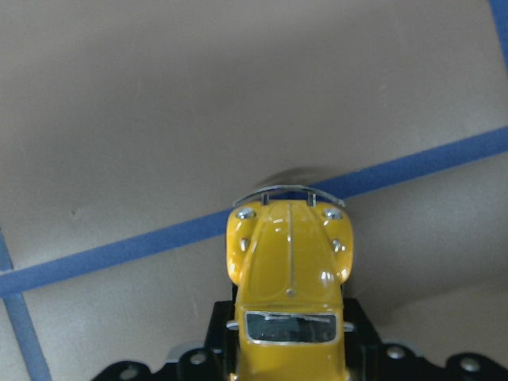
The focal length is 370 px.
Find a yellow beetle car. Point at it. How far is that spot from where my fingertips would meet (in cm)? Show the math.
Where the fingertips would meet: pixel (284, 323), depth ≈ 16.0 cm
Yellow beetle car: pixel (290, 246), depth ≈ 12.9 cm
Forward = object depth - fingertip depth = 12.9 - 16.0 = -3.1 cm
Right of the fingertips ≈ -0.1 cm
Down from the fingertips ≈ -3.8 cm
Distance = sqrt(forward^2 + right^2 + down^2) = sqrt((-3.1)^2 + (-0.1)^2 + (-3.8)^2) = 4.9 cm
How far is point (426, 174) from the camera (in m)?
0.157
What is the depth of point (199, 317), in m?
0.167
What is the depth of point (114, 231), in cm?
16.8
